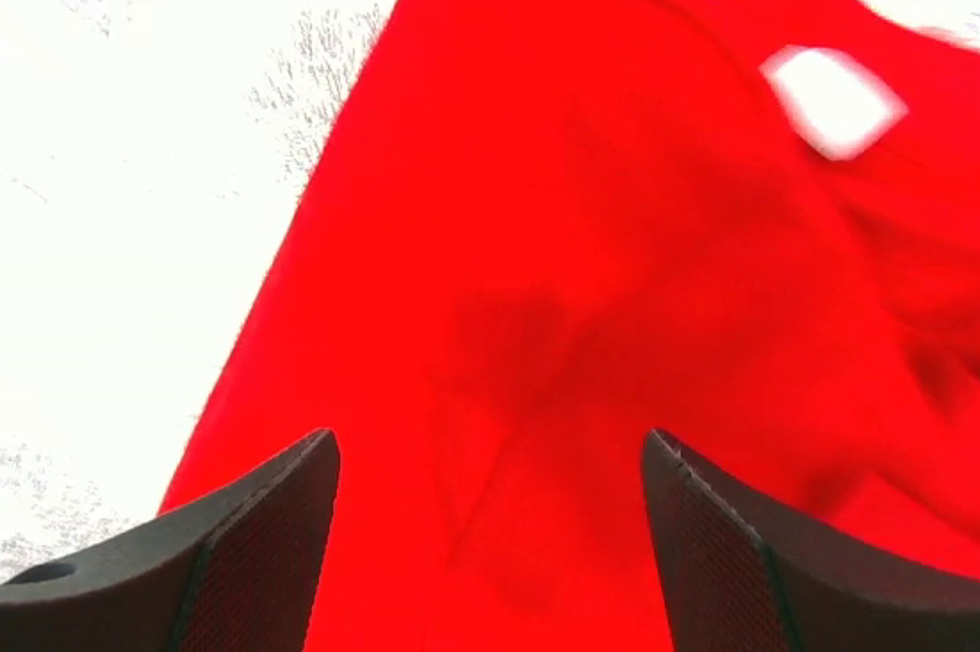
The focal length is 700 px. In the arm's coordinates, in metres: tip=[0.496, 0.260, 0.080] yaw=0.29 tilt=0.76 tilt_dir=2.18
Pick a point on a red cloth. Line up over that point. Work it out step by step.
Red cloth: at (571, 241)
Going straight down, the gripper lands at: (548, 389)
Gap right in the picture ≈ 0.007 m
Gap up in the picture ≈ 0.043 m
Picture right, in the arm's axes = (cos(yaw), sin(yaw)) = (cos(0.29), sin(0.29)) = (0.958, 0.286)
Picture up, in the arm's axes = (-sin(yaw), cos(yaw)) = (-0.286, 0.958)
Move = gap right × picture right + gap up × picture up = 0.007 × (0.958, 0.286) + 0.043 × (-0.286, 0.958) = (-0.006, 0.043) m
Target = tip + move = (0.496, 0.260) + (-0.006, 0.043) = (0.490, 0.303) m
Distance to move = √((-0.006)² + 0.043²) = 0.043 m
Lined up already (within 0.02 m)? 0.043 ≥ 0.02, so no
